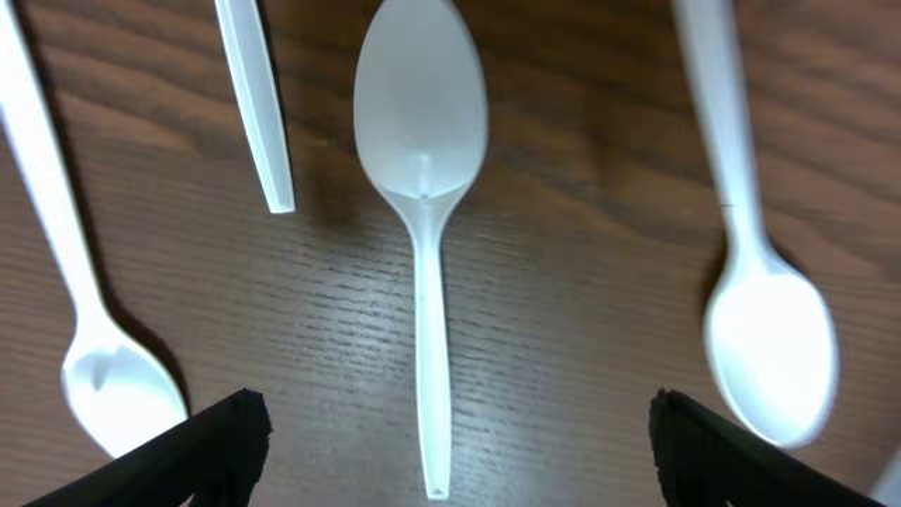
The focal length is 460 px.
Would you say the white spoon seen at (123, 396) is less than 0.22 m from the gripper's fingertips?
yes
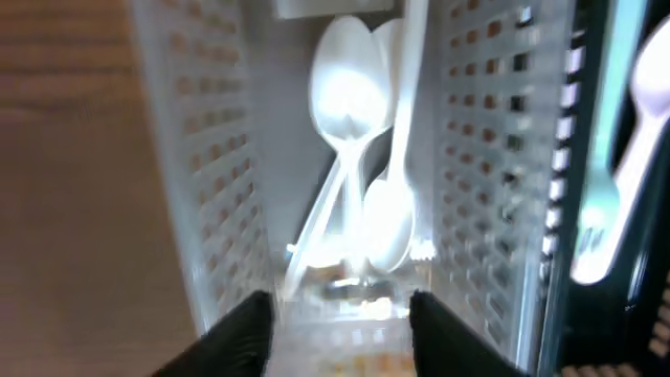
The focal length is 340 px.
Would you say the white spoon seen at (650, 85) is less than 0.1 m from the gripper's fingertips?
no
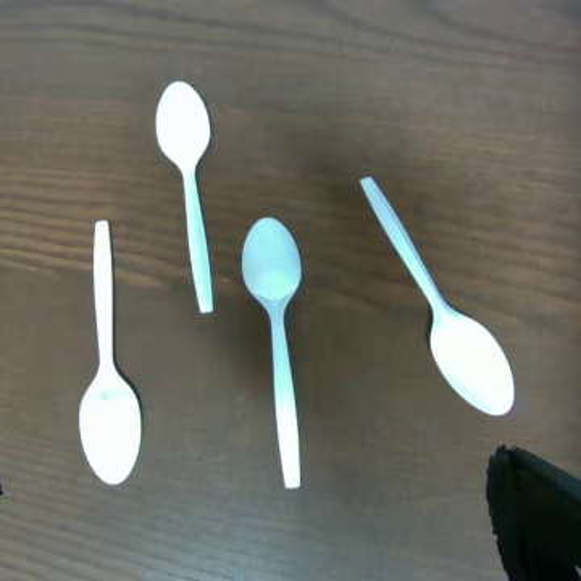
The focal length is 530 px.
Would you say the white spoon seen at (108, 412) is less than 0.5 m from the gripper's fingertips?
yes
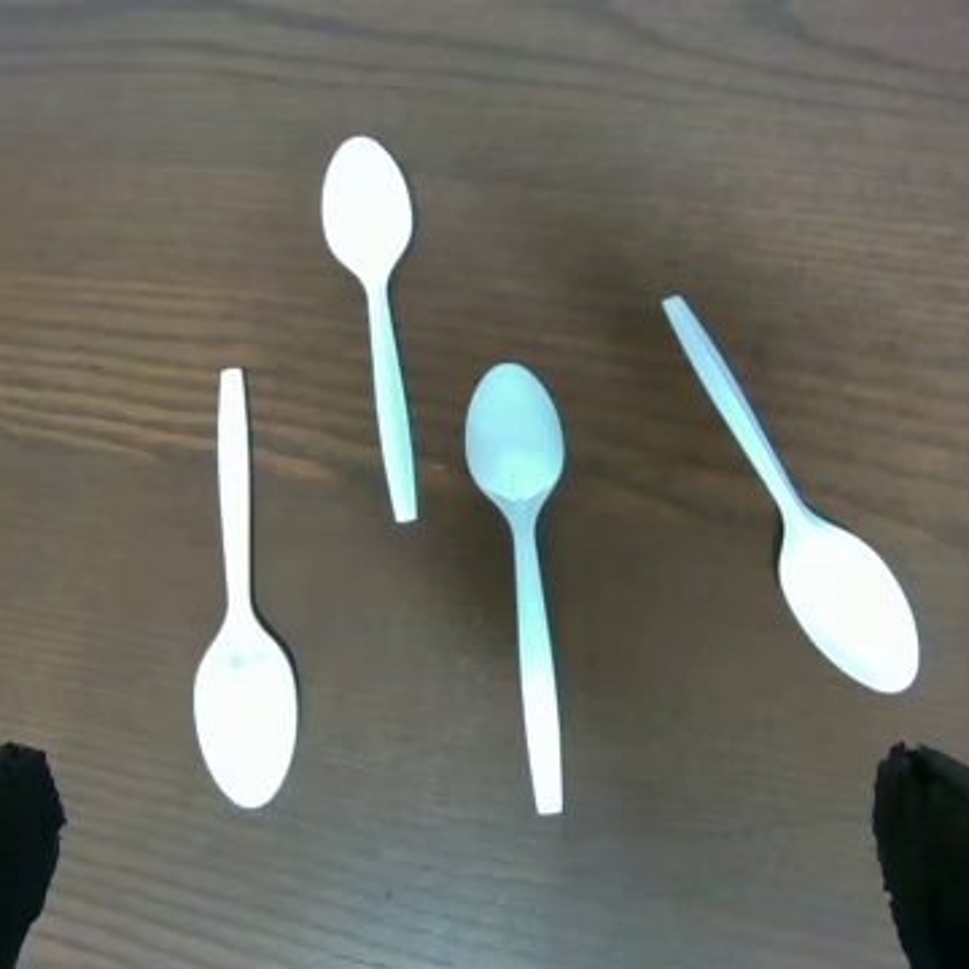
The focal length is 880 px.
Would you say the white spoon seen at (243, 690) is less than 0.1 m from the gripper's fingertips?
no
